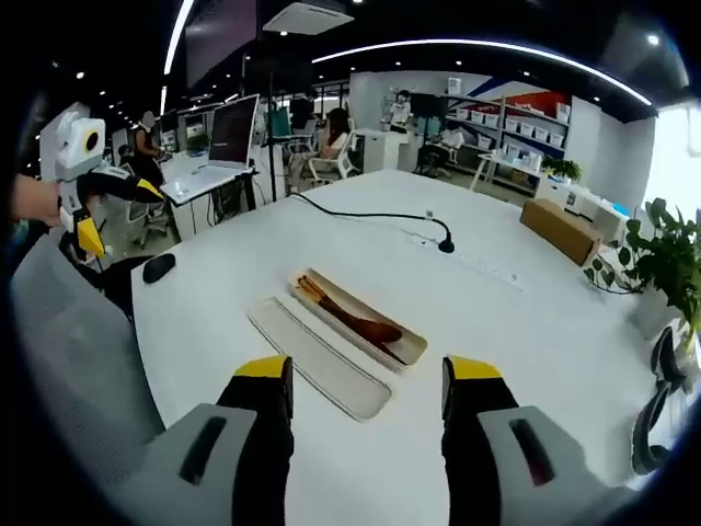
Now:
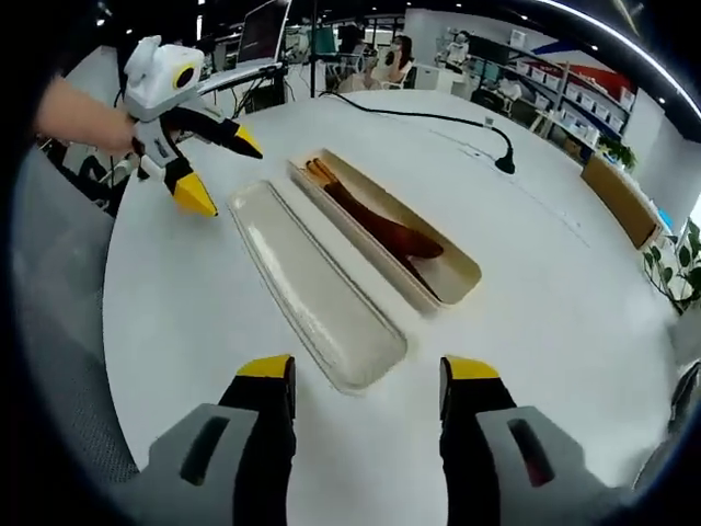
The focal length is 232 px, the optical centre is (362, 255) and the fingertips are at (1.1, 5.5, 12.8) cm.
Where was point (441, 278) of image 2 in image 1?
[404, 351]
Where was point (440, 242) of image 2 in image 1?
[400, 329]
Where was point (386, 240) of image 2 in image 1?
[365, 334]
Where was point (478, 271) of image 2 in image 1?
[425, 342]
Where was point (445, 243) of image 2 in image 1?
[402, 330]
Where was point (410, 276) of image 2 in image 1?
[384, 354]
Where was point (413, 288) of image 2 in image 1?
[386, 360]
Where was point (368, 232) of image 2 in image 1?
[352, 331]
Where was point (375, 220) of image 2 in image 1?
[355, 322]
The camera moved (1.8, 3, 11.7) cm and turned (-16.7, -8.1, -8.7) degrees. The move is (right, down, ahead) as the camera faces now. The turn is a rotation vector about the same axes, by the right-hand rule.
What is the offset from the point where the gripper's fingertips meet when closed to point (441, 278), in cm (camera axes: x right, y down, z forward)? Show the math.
Same point in image 1: (404, 351)
Lens distortion: too large to triangulate
Depth by eye ≈ 15.7 cm
Right of the camera ≈ 5.6 cm
Down from the camera ≈ 1.6 cm
From the fingertips = (right, down, depth) - fingertips = (5.6, 1.6, 15.7) - (1.1, 5.5, 12.8) = (4.5, -3.9, 2.9) cm
Between the fingers? no
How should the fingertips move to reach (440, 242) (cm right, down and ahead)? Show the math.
Same point in image 1: (400, 329)
Lens distortion: too large to triangulate
Depth by eye ≈ 17.7 cm
Right of the camera ≈ 6.2 cm
Down from the camera ≈ -1.0 cm
From the fingertips = (right, down, depth) - fingertips = (6.2, -1.0, 17.7) - (1.1, 5.5, 12.8) = (5.1, -6.5, 4.9) cm
Between the fingers? no
